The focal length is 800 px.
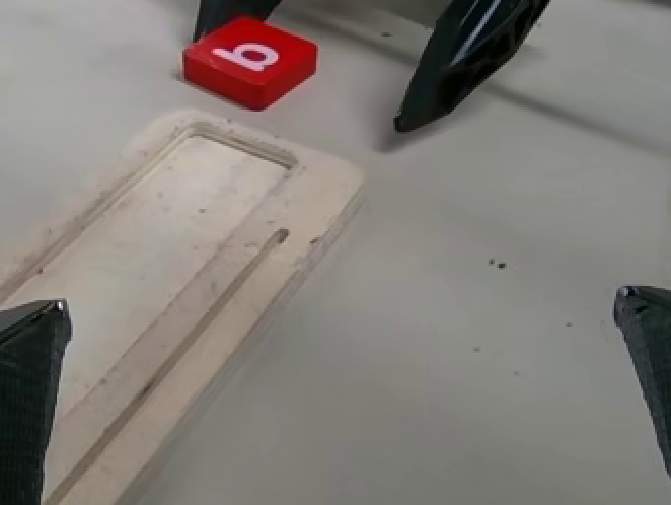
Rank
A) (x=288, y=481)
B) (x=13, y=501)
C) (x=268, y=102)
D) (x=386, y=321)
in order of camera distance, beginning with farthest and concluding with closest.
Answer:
(x=268, y=102) > (x=386, y=321) > (x=288, y=481) > (x=13, y=501)

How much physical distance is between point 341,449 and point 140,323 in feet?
0.172

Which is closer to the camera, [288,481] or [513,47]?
[288,481]

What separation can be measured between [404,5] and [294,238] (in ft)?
0.434

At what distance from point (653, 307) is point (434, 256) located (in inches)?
3.97

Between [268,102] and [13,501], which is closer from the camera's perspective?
[13,501]

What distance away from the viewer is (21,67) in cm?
24.3

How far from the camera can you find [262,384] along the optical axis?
16.4 cm

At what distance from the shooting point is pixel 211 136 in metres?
0.222

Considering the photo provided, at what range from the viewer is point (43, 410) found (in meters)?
0.091

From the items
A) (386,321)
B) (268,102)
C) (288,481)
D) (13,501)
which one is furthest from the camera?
(268,102)

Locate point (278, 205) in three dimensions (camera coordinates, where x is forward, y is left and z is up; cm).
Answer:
(20.3, 1.4, 1.2)

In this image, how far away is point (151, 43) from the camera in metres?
0.259

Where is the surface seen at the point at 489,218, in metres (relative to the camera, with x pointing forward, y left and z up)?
(0.209, -0.040, 0.009)

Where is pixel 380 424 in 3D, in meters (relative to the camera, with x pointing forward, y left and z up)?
(0.159, -0.009, -0.034)

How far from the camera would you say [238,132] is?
0.729ft

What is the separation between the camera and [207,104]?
9.35 inches

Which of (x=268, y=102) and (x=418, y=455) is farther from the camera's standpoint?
(x=268, y=102)

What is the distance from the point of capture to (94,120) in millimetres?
227

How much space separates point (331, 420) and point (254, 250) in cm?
5.0

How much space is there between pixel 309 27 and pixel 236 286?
0.127 m

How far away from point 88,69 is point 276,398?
137 millimetres

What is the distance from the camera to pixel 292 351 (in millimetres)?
171
